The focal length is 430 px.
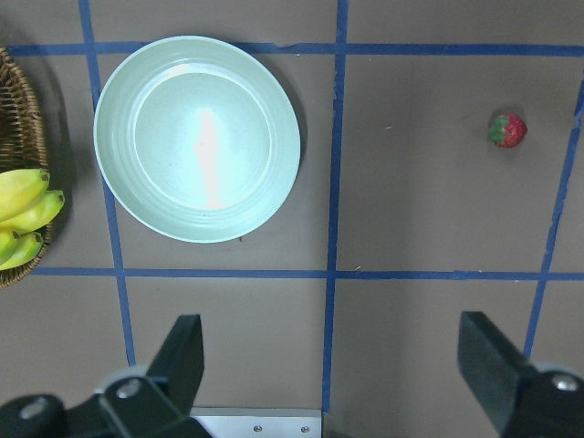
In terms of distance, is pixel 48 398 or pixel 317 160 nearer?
pixel 48 398

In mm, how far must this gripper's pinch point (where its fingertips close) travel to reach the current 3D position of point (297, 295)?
333

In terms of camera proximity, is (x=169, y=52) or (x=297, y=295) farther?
(x=297, y=295)

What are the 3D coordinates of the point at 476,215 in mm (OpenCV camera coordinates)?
(189, -2, 455)

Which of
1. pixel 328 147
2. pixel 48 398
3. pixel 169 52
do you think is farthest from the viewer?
pixel 328 147

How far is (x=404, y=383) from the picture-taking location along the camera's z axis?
0.527m

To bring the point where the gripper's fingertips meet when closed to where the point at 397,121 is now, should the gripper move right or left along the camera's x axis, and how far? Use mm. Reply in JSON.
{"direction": "right", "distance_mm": 86}

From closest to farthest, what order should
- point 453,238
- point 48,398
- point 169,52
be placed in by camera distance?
point 48,398 < point 169,52 < point 453,238

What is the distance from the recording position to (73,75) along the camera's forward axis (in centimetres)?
41.2

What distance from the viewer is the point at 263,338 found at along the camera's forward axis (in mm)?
507

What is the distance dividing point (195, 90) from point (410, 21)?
211mm

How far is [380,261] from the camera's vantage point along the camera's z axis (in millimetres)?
473

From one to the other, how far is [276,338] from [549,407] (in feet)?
1.434

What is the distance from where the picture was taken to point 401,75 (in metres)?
0.409

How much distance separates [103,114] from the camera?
40.3cm

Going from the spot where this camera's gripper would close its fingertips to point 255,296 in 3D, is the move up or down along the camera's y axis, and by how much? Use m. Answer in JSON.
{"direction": "down", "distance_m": 0.051}

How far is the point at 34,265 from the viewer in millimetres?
441

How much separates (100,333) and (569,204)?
1.795 feet

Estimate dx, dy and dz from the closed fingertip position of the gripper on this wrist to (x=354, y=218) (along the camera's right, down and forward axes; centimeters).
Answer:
(4.8, -3.8, 29.8)

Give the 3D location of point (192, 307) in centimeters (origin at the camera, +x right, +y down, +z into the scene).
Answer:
(-12.3, 10.4, 49.5)

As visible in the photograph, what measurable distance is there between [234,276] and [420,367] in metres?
0.252

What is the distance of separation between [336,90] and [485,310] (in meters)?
0.303

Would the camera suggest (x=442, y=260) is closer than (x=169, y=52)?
No

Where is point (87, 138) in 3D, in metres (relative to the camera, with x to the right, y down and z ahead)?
(-0.215, -0.081, 0.431)

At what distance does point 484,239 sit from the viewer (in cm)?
46.4

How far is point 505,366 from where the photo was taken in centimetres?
11.0

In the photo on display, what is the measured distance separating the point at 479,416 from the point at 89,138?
0.565 m
